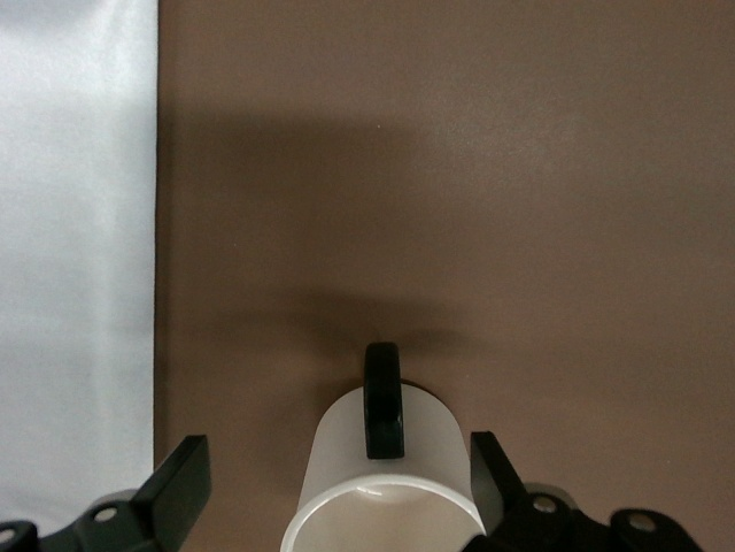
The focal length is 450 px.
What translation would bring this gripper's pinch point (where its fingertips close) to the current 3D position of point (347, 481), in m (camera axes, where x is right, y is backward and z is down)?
(0.001, -0.018, 0.024)

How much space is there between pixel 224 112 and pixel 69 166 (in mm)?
88

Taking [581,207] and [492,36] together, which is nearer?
[492,36]

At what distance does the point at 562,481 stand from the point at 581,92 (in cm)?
22.6

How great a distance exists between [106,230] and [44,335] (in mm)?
78

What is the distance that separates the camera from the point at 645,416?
0.261 meters

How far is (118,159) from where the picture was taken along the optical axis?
0.228m

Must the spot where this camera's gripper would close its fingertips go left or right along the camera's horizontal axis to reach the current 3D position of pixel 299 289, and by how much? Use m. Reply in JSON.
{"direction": "left", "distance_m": 0.029}

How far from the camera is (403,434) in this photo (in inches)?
8.28

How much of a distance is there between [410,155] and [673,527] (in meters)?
0.179

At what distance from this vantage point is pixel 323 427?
247mm

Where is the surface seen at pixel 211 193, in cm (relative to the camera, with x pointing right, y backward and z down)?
(-8.3, -23.3, -4.4)

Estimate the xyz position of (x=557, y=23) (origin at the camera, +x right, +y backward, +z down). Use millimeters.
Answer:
(87, -205, -118)

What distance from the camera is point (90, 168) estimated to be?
230mm

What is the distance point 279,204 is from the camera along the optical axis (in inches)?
9.20

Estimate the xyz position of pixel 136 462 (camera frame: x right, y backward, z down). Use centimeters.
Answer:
(-14.9, -28.1, 11.8)

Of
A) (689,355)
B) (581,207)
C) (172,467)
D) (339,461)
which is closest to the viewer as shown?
(172,467)

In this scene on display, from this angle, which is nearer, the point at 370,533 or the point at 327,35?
the point at 327,35

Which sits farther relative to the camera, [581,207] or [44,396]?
[44,396]

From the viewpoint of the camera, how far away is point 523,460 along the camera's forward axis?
272 mm

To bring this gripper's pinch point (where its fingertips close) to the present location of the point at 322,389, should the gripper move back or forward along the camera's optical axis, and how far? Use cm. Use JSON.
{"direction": "forward", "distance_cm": 10.0}

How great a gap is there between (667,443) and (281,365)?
23.6cm

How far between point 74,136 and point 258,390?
16.8cm

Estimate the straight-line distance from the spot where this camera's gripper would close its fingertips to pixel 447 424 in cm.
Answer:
9.0

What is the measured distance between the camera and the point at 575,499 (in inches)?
10.99

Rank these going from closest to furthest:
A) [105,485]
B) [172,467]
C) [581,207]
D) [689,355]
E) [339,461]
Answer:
[172,467] < [339,461] < [581,207] < [689,355] < [105,485]

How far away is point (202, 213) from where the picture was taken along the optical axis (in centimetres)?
23.6
